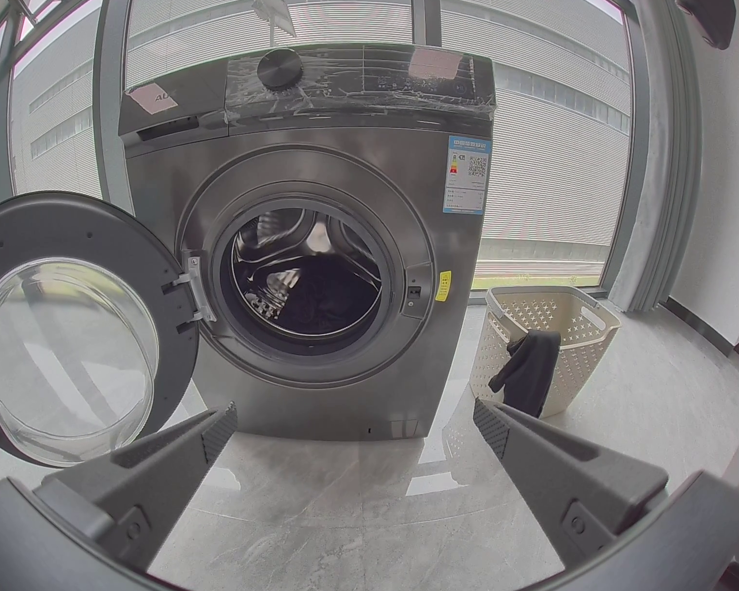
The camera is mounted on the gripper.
Query: How much farther away does the spot at pixel (568, 167) sit than the spot at pixel (182, 228)? Roughly is fine.
Result: Seen from the camera, the spot at pixel (568, 167) lies further off than the spot at pixel (182, 228) by about 729 mm.
Query: Which sits closer to the camera, the spot at pixel (479, 323) or the spot at pixel (333, 351), in this frame?
Result: From the camera's viewpoint, the closer of the spot at pixel (479, 323) and the spot at pixel (333, 351) is the spot at pixel (333, 351).
Query: Which of the spot at pixel (547, 154) and the spot at pixel (203, 398) is at the greater distance from the camera?
Result: In terms of distance to the camera, between the spot at pixel (547, 154) and the spot at pixel (203, 398) the larger belongs to the spot at pixel (547, 154).
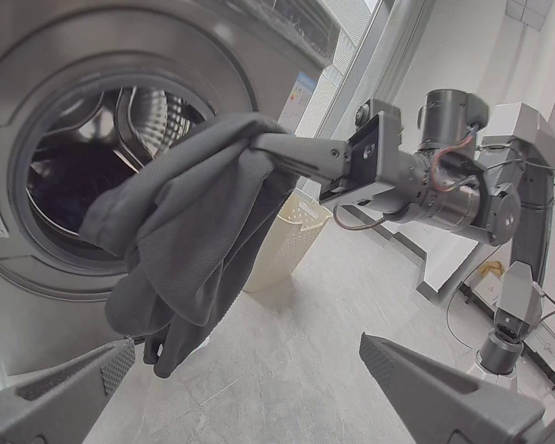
Query: How much farther away does the spot at pixel (430, 339) sit than the spot at pixel (243, 387)? Roughly is fine.
Result: Seen from the camera, the spot at pixel (430, 339) lies further off than the spot at pixel (243, 387) by about 641 mm.
Query: Which sits closer to the camera, the spot at pixel (138, 225) or the spot at pixel (416, 50), in this frame?
Result: From the camera's viewpoint, the closer of the spot at pixel (138, 225) and the spot at pixel (416, 50) is the spot at pixel (138, 225).
Query: Which of the spot at pixel (446, 241) and the spot at pixel (289, 247) is at the greater distance from the camera?
Result: In terms of distance to the camera, between the spot at pixel (446, 241) and the spot at pixel (289, 247) the larger belongs to the spot at pixel (446, 241).
